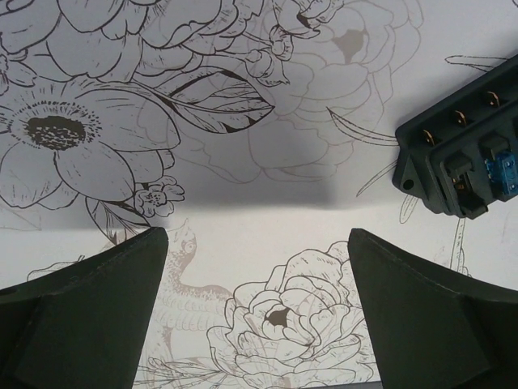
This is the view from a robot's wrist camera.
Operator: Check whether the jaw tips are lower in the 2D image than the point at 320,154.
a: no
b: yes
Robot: b
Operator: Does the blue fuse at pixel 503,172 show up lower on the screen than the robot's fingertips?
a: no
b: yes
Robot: a
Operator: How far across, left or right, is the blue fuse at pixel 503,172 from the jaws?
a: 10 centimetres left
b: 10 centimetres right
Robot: b
